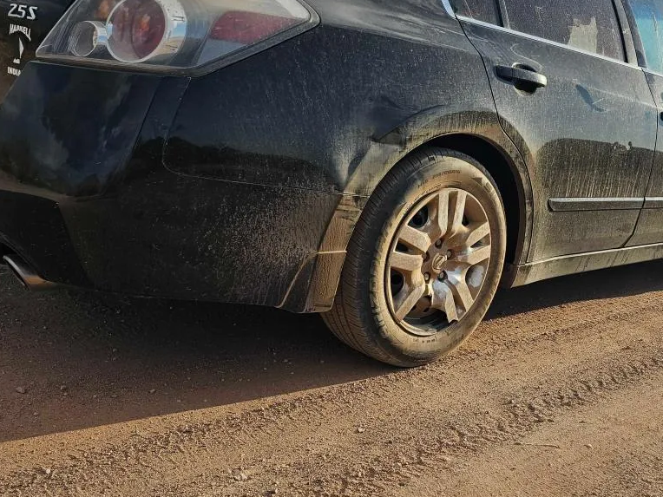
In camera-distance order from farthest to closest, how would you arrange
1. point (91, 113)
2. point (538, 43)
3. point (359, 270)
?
point (538, 43) > point (359, 270) > point (91, 113)

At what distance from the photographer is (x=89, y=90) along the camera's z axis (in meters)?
2.15

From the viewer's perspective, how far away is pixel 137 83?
6.93 feet

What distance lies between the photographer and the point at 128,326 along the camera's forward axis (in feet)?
9.87

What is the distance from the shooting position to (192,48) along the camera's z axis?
215cm

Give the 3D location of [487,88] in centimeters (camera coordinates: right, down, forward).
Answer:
(54, -56, 274)

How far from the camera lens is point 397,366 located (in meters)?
2.85

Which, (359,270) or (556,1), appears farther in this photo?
(556,1)

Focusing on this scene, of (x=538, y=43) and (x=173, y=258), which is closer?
(x=173, y=258)

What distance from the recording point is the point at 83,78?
2163 millimetres

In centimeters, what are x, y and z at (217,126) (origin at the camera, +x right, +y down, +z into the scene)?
(-30, -32, 215)

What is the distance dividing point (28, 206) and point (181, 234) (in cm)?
41

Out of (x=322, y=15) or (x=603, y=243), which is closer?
(x=322, y=15)

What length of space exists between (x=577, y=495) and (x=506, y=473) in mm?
199

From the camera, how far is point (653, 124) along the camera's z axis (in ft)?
11.6

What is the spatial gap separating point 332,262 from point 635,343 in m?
1.62

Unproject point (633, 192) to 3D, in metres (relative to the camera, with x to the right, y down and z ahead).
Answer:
(1.35, -0.25, 3.47)

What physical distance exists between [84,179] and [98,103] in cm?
20

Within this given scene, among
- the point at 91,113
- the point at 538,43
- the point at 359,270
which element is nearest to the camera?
the point at 91,113

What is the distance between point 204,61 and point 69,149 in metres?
0.41

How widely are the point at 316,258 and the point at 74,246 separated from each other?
67cm

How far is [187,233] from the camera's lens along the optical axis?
2.22 metres

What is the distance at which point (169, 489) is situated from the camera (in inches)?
79.0
